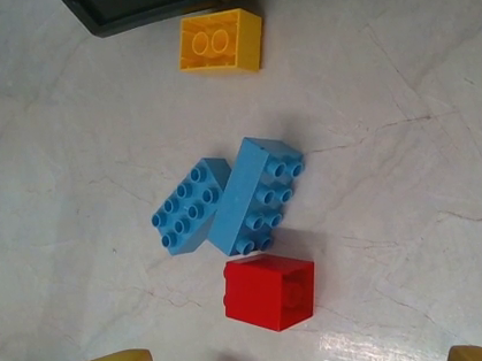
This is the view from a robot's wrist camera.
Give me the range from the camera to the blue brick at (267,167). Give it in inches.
Approximately 9.2 inches.
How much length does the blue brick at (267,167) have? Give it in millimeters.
Around 66 millimeters, longest side.
